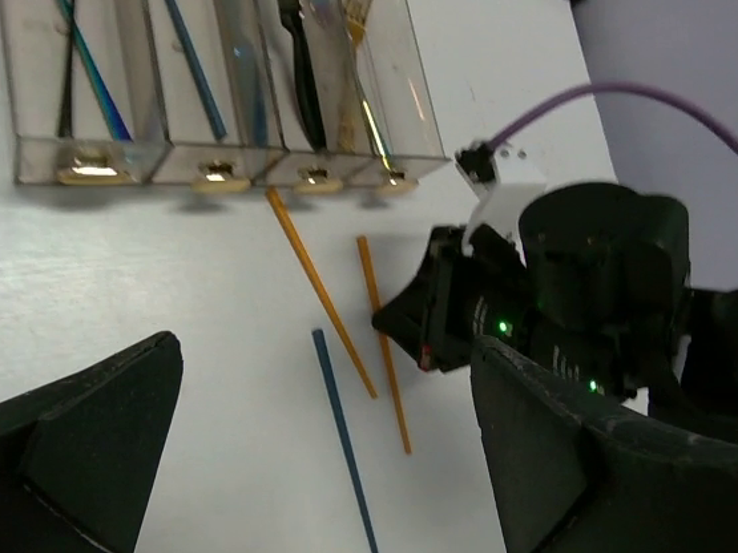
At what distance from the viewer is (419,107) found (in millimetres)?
514

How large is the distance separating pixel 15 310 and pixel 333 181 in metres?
0.228

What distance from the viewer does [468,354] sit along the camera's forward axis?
14.26 inches

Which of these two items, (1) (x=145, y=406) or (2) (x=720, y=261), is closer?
(1) (x=145, y=406)

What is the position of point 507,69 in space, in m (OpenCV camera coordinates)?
(0.169, -0.254, 0.653)

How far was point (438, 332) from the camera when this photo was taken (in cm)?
35.0

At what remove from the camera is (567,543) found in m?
0.085

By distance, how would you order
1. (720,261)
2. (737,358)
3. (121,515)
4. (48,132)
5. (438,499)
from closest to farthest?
(121,515) < (737,358) < (48,132) < (438,499) < (720,261)

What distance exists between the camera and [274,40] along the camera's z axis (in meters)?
0.446

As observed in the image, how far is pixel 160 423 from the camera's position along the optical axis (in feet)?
0.427

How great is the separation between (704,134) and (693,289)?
1.816 ft

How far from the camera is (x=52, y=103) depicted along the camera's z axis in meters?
0.325

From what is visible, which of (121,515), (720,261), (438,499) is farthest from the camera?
(720,261)

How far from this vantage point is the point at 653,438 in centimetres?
7.6

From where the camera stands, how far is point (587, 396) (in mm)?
99

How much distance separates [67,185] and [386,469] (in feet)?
1.026

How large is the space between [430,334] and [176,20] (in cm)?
30.3

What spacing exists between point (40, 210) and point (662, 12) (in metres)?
0.831

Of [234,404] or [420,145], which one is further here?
[420,145]

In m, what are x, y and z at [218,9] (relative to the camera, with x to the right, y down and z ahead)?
(-0.121, -0.215, 0.417)

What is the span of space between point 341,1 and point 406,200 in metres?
0.196

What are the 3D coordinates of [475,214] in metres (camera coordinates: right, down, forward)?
(0.069, -0.040, 0.345)

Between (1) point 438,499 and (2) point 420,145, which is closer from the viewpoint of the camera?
(1) point 438,499
